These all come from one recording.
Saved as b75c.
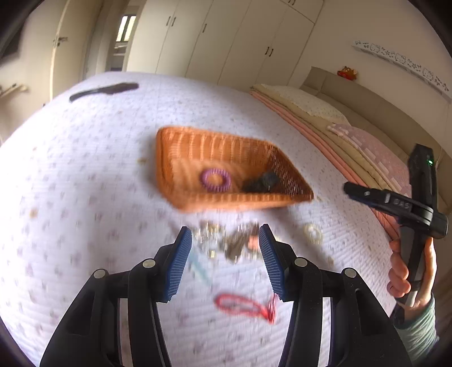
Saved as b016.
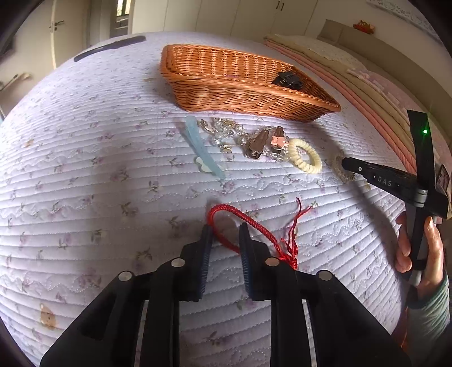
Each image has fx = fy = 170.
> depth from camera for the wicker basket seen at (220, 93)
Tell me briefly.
Somewhere near 17.8 centimetres.
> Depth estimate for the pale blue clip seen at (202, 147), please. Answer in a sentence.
I'd estimate 17.1 centimetres.
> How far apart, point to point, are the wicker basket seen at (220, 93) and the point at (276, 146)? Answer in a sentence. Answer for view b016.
The distance is about 8.9 centimetres.
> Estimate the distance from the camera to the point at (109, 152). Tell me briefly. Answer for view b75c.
Estimated at 28.7 centimetres.
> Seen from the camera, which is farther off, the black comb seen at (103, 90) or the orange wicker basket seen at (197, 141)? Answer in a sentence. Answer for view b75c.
The black comb is further.
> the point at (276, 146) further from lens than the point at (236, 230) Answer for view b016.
Yes
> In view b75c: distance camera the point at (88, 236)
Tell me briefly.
16.6 centimetres or so.
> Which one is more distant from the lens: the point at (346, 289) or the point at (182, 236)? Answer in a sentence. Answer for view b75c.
The farther one is the point at (182, 236).
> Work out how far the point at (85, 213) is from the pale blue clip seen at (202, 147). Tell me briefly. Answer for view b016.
Around 12.6 centimetres.
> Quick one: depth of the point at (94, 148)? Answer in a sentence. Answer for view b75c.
The depth is 27.9 centimetres.
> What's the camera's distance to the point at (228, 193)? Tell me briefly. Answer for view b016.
Close to 14.8 centimetres.
